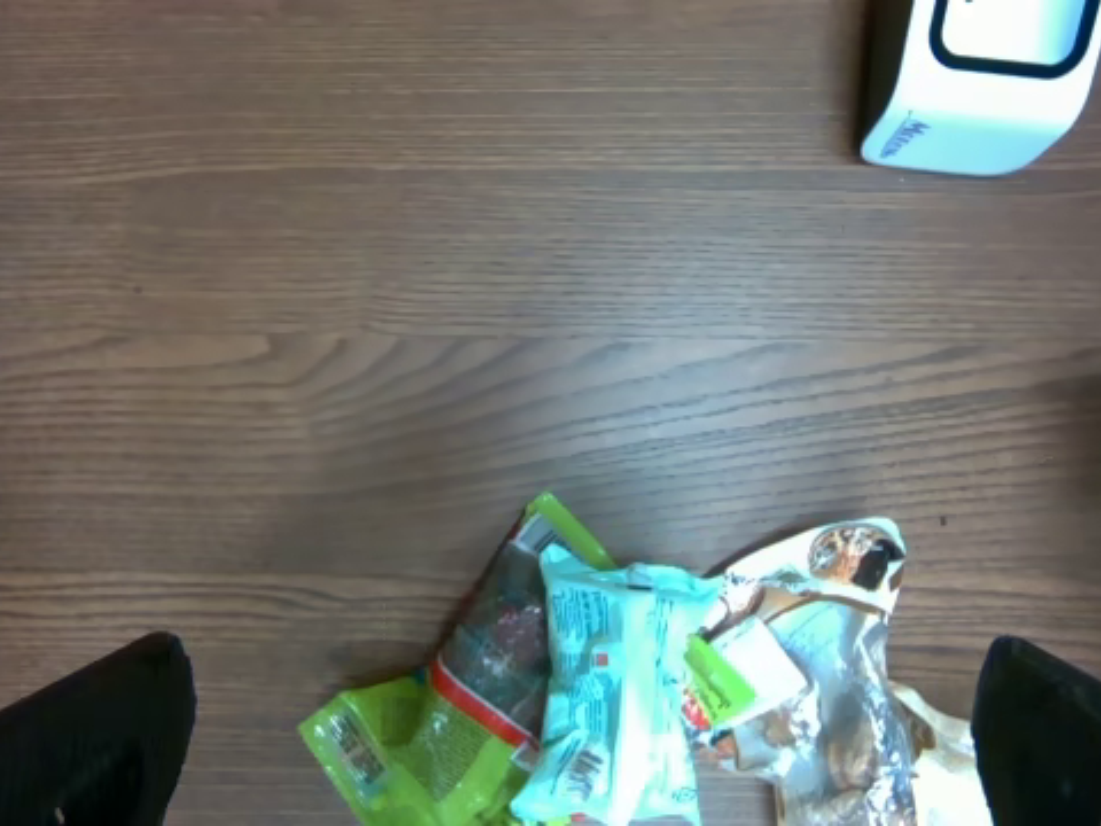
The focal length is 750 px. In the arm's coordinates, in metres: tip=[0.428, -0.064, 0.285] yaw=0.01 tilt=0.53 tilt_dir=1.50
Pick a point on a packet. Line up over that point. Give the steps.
Packet: pixel (420, 742)
Going straight down, the gripper lands at: (548, 521)
Gap right in the image ≈ -0.056 m
Gap up in the image ≈ -0.095 m
Image right, in the arm's axes = (cos(yaw), sin(yaw)) = (cos(0.01), sin(0.01)) = (1.000, 0.010)
Image up, in the arm's axes = (-sin(yaw), cos(yaw)) = (-0.010, 1.000)
Move = gap right · image right + gap up · image up = -0.056 · (1.000, 0.010) + (-0.095) · (-0.010, 1.000) = (-0.055, -0.096) m
New position = tip + move = (0.428, -0.064) + (-0.055, -0.096) = (0.373, -0.160) m
Length of the move = √((-0.055)² + (-0.096)²) = 0.111 m
Lined up already (within 0.02 m)? 0.111 ≥ 0.02, so no
